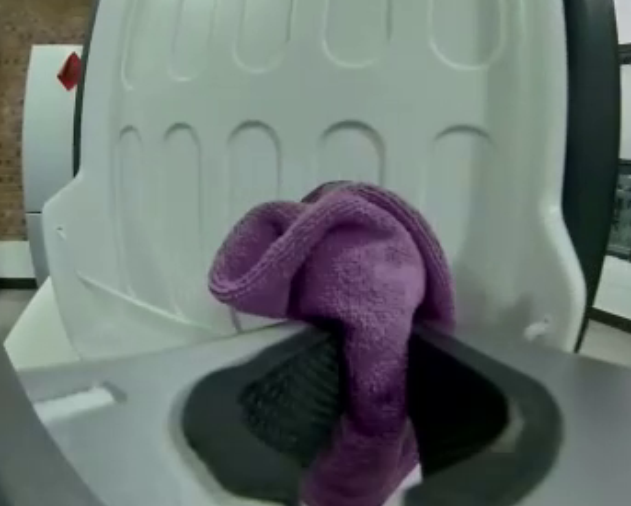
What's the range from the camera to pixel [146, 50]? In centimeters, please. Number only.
16.5
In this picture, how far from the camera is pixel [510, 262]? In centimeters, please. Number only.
11.6
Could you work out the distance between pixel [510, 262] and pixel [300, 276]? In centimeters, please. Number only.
10.0
